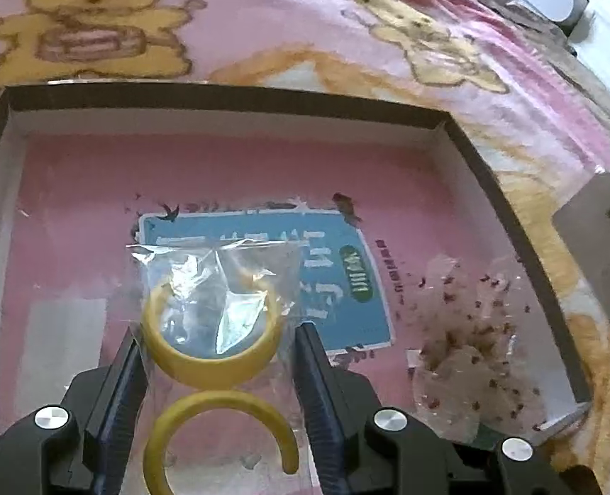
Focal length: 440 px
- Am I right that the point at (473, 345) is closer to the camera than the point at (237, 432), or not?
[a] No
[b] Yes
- a
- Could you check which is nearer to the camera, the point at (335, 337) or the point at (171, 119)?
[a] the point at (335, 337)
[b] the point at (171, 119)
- a
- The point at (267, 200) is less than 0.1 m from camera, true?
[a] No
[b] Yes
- a
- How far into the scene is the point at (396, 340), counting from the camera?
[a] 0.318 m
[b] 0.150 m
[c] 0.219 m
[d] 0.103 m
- c
